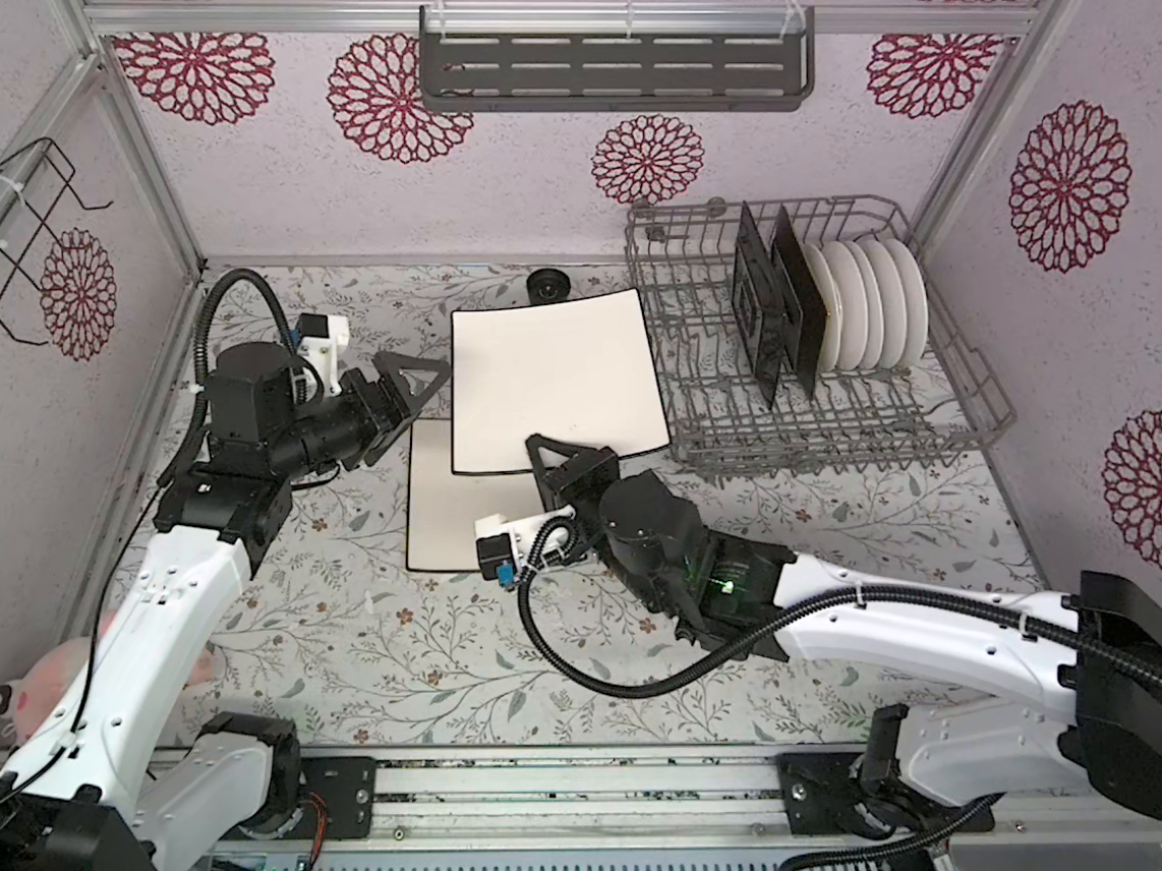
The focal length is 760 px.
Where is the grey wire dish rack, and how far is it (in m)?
(809, 337), 0.981 m
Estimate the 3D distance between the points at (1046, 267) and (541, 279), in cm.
65.4
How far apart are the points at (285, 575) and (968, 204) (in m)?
1.100
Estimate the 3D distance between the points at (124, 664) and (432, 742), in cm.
42.8
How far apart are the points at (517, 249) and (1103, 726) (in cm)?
98.0
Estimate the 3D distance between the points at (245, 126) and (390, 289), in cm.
31.6
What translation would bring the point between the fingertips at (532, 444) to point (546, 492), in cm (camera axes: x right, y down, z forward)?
1.1, 3.0, -8.8
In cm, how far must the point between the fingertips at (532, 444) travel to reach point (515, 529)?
11.5
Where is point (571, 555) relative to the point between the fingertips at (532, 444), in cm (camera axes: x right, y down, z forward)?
3.1, 7.9, -10.7
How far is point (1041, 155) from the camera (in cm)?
98.5
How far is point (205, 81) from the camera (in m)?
1.031
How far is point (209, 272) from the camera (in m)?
1.258
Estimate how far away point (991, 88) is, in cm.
102.7
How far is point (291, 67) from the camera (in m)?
1.017
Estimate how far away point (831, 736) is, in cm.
79.5
